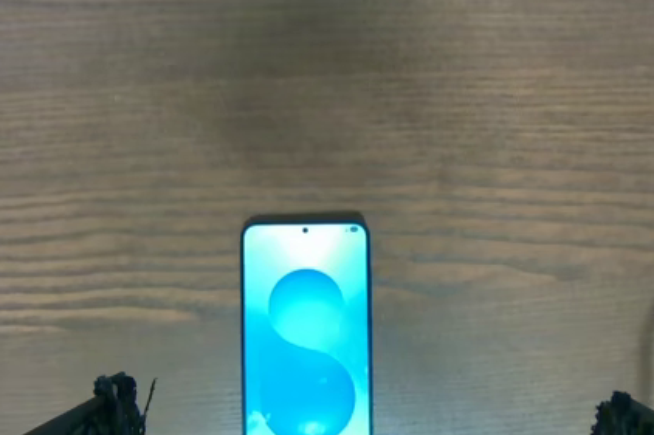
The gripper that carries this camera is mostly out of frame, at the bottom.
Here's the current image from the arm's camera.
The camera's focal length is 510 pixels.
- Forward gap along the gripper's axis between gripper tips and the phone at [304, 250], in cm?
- 19.1cm
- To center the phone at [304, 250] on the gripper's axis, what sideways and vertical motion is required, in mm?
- Left: 37mm / down: 57mm
